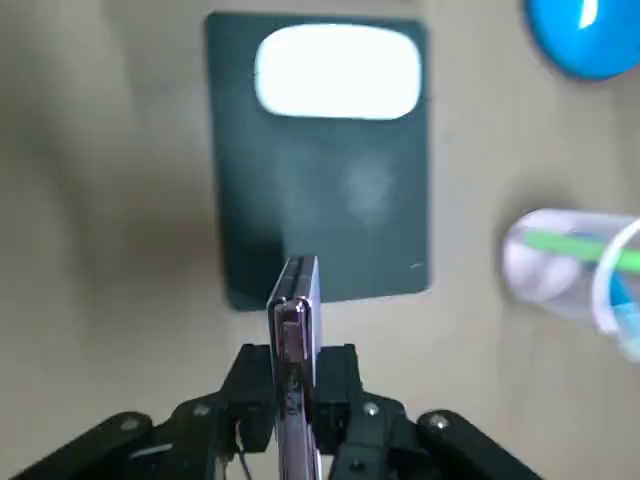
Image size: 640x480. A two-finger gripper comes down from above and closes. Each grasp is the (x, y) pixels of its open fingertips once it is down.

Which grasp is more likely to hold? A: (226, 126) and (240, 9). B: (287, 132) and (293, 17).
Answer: B

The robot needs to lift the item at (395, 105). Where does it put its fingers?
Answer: [[336, 136], [337, 20]]

